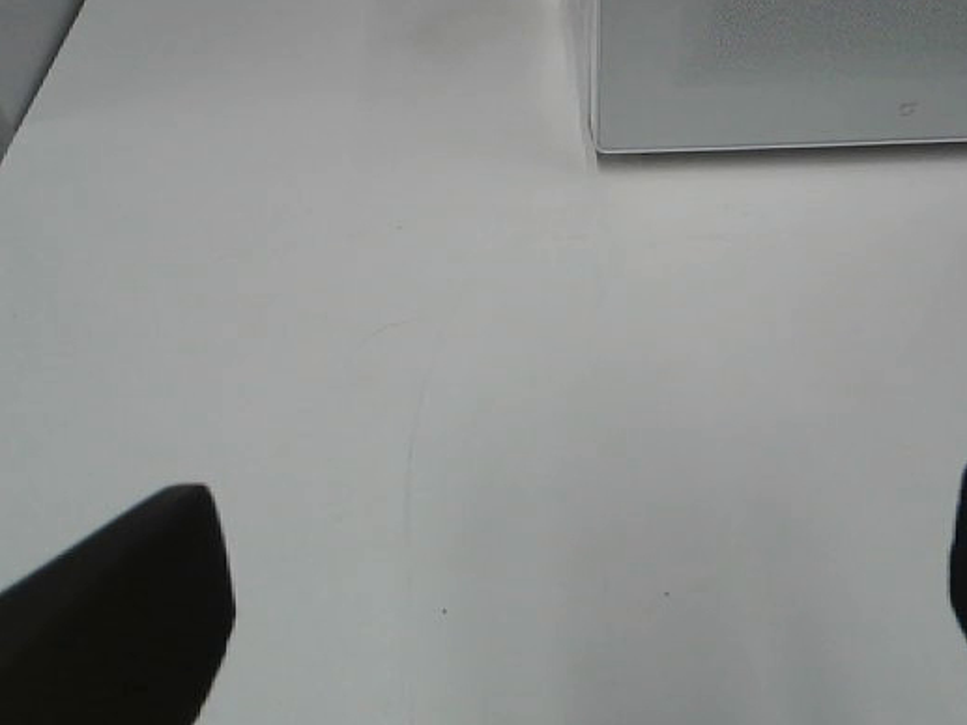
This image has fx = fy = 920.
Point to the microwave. (894,32)
